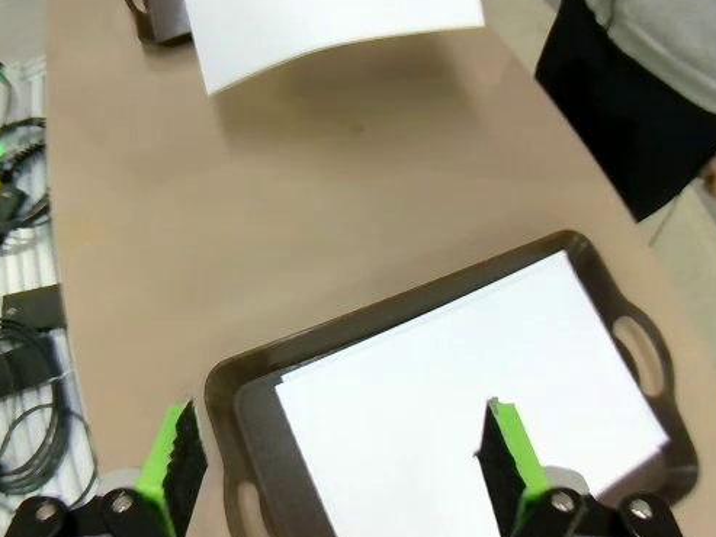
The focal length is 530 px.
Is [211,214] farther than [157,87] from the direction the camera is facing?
No

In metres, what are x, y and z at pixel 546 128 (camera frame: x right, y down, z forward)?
(0.224, -0.164, 0.577)

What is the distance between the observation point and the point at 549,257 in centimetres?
49.5

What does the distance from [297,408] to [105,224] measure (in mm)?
290

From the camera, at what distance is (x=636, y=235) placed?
1.711ft

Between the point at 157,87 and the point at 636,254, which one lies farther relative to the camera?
the point at 157,87

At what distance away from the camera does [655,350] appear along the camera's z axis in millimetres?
444

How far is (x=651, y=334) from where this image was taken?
44.7 cm

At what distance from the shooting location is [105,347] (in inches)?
18.45

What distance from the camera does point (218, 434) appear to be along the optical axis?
416mm

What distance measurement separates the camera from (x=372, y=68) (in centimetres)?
60.9

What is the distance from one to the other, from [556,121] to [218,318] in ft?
1.458

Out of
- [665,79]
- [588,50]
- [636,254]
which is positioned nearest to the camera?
[636,254]

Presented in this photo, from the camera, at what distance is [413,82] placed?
1.973ft

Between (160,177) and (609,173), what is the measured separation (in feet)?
2.201

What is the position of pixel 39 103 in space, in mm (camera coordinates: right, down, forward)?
(-554, -288, 767)

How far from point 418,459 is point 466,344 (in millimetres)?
112

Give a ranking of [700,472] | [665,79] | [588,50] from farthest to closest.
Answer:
[588,50] → [665,79] → [700,472]

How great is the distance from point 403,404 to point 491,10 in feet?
6.538

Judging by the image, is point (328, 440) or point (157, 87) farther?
point (157, 87)

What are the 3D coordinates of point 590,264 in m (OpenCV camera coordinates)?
(0.230, -0.003, 0.484)

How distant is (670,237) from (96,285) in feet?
5.534

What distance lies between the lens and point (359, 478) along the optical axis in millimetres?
419
